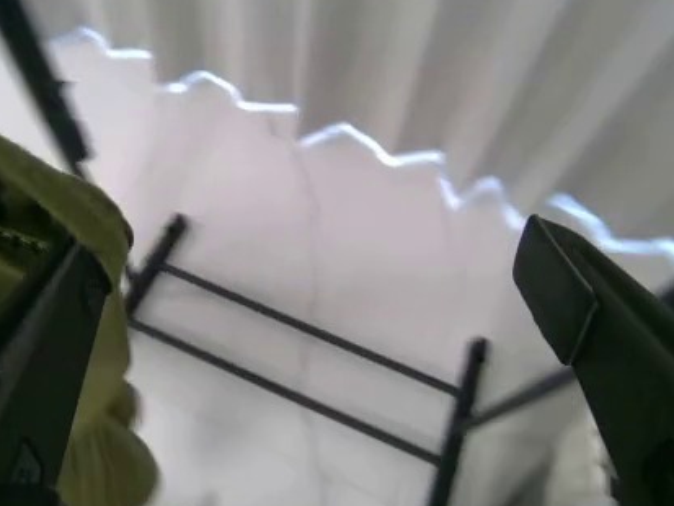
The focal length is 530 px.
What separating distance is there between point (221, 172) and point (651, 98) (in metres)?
0.914

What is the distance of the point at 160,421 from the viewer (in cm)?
101.7

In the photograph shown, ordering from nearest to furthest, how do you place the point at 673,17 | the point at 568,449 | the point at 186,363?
1. the point at 568,449
2. the point at 673,17
3. the point at 186,363

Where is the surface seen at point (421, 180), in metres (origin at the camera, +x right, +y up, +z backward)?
(0.209, 0.183, -1.355)

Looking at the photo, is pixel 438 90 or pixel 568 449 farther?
pixel 438 90

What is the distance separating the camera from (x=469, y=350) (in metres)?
1.155

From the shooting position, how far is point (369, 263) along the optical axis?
122.9cm

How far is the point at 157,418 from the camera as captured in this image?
101.9 cm

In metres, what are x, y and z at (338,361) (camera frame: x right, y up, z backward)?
(0.001, -0.226, -1.114)

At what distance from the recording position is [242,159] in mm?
1319

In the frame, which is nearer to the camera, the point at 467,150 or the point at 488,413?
the point at 488,413

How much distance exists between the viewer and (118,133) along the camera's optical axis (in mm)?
1310

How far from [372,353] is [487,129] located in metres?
0.535

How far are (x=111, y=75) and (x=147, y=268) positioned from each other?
0.625m

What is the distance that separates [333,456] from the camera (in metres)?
1.034

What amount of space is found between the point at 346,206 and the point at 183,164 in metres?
0.421

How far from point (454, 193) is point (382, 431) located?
0.605m

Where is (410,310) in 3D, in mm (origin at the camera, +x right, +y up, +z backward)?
(158, -127, -1187)

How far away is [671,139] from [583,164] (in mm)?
159

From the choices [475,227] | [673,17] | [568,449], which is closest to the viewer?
[568,449]

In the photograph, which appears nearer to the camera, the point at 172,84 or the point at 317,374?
the point at 317,374

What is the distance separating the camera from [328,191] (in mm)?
1306

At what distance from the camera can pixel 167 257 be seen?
1160 mm
